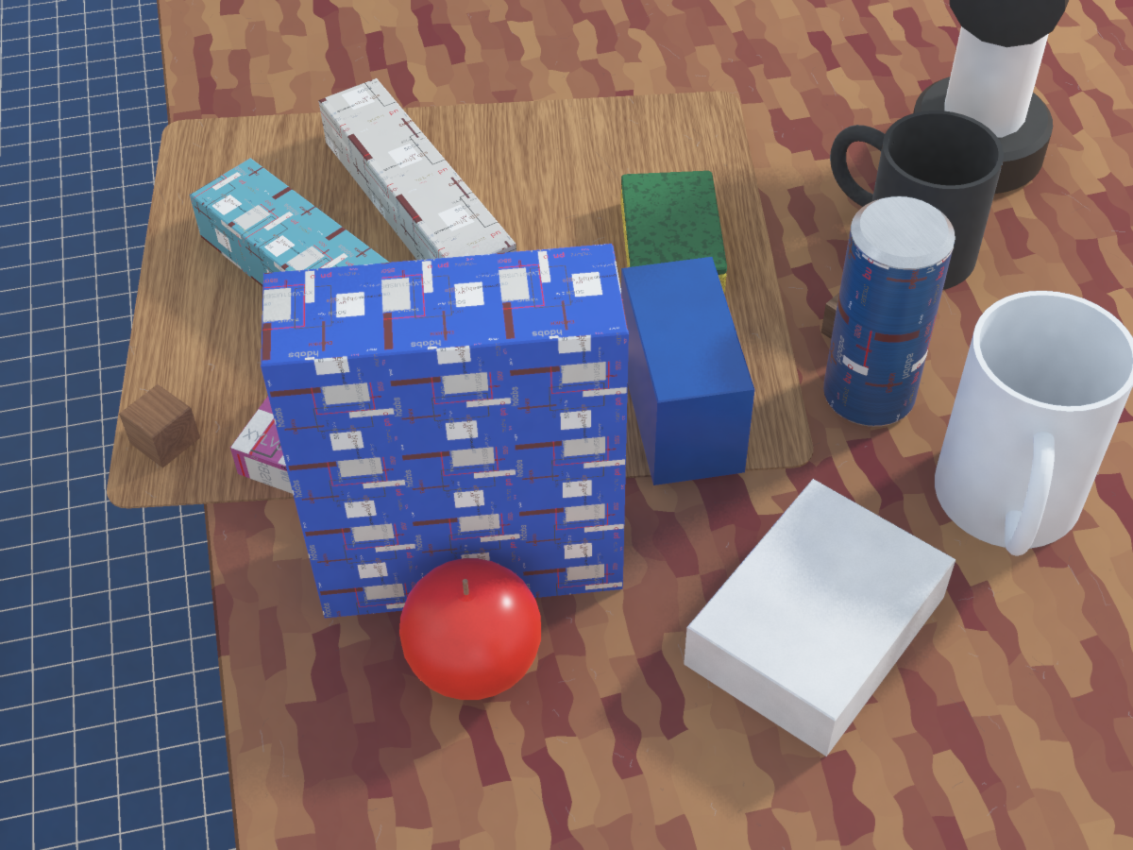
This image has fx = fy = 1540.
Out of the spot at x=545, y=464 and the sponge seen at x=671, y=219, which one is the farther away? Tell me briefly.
The more distant is the sponge seen at x=671, y=219.
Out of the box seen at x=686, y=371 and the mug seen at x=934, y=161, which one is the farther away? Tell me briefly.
The more distant is the mug.
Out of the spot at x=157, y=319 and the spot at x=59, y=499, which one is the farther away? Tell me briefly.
The more distant is the spot at x=59, y=499.
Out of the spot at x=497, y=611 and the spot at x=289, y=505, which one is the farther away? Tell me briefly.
The more distant is the spot at x=289, y=505.
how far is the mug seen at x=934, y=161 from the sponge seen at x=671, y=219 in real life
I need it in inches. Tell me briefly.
They're about 6.6 inches apart.
